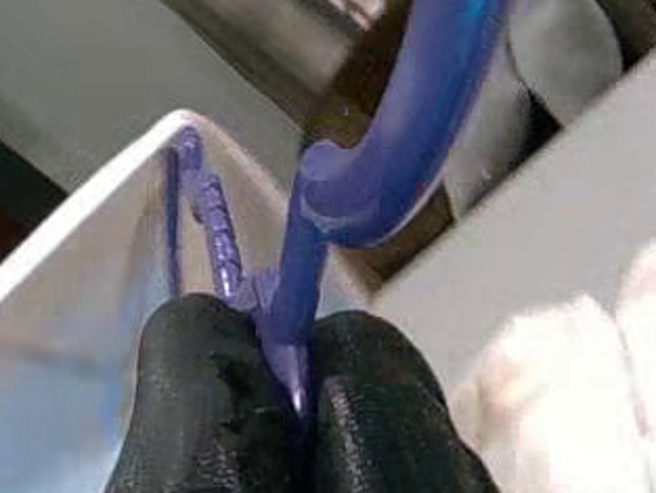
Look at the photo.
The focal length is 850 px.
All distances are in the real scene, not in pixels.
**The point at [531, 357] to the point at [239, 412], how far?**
39.8 cm

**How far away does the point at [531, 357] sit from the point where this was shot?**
44.9 cm

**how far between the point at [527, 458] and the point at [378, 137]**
34.6 cm

